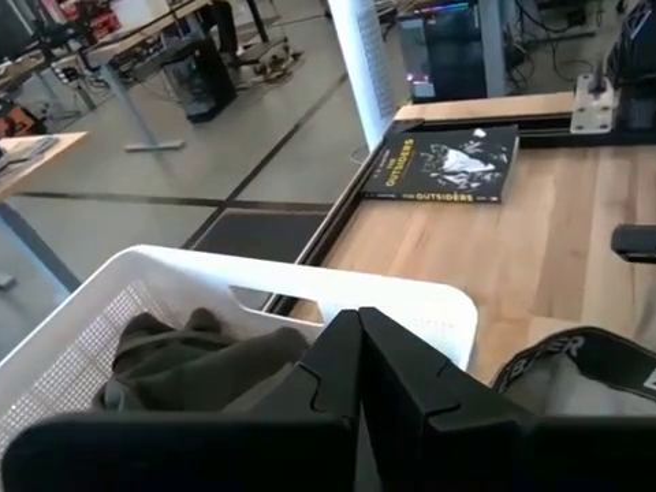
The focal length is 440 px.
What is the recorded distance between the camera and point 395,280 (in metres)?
0.25

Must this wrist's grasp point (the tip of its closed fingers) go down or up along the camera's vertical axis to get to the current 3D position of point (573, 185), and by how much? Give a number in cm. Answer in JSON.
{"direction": "up", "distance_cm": 10.2}

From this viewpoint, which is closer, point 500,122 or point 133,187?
point 500,122

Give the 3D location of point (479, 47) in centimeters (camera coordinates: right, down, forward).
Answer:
(77.9, -102.7, 230.1)

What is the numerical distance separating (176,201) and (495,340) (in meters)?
2.65

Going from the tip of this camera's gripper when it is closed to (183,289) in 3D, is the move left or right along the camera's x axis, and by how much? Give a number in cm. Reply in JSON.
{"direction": "left", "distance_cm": 12.8}

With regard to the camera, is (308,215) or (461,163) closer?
(461,163)

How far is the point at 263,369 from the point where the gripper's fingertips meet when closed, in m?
0.19

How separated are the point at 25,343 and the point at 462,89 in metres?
2.59

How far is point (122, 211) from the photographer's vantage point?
9.739ft

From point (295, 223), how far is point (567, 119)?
1620mm

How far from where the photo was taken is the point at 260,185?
2.65 m

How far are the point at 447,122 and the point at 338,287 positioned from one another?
0.62 meters

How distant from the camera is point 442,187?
0.66 m

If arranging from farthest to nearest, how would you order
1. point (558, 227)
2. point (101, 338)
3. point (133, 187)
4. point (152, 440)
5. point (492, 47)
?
point (133, 187)
point (492, 47)
point (558, 227)
point (101, 338)
point (152, 440)

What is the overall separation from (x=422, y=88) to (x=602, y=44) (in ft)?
3.64

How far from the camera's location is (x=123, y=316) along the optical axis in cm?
36.4

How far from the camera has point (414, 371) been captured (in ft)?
0.23

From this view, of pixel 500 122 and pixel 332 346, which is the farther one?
pixel 500 122

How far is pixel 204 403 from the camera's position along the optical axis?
269 mm

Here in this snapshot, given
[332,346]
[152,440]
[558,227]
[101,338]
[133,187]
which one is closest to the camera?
[152,440]

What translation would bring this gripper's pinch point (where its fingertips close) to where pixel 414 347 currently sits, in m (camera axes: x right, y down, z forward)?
(0.008, -0.002, -0.028)

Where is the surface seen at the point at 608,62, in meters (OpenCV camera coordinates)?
(0.385, -0.253, 0.613)

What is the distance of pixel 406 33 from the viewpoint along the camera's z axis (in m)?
2.46

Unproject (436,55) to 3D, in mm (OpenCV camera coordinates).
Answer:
(599, -1053, 2460)

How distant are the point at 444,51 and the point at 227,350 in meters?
2.51

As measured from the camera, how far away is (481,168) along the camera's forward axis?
2.163 ft
